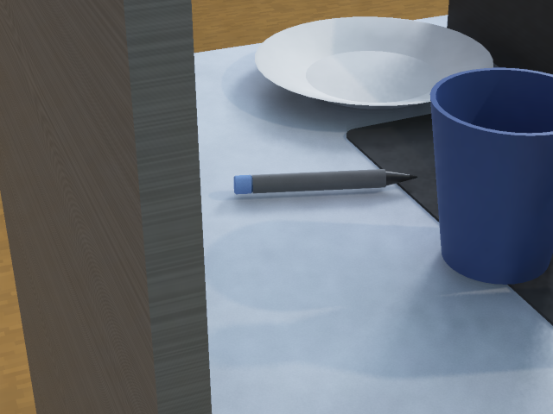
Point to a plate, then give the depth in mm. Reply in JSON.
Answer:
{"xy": [368, 60], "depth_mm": 835}

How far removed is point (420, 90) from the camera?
2.567 ft

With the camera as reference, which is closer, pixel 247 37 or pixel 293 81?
pixel 293 81

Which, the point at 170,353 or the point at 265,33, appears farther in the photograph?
the point at 265,33

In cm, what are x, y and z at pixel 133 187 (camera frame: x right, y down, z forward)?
(-4.6, -0.6, 32.6)

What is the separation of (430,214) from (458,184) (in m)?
0.10

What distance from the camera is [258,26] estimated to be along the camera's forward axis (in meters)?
3.08

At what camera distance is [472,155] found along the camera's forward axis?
51.8 centimetres

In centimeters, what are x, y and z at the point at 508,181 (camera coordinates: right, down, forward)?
(11.8, -1.3, 51.8)

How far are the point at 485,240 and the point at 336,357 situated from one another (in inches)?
4.18

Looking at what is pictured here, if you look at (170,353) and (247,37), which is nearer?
(170,353)

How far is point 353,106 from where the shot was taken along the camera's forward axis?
0.76 metres

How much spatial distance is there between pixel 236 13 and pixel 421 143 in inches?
100.07

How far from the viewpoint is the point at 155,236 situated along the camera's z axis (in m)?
0.33

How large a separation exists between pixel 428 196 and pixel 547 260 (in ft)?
0.34

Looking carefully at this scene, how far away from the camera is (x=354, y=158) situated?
69.7 centimetres

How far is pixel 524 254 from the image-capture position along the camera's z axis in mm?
548

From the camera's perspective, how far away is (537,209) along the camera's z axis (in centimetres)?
53.0
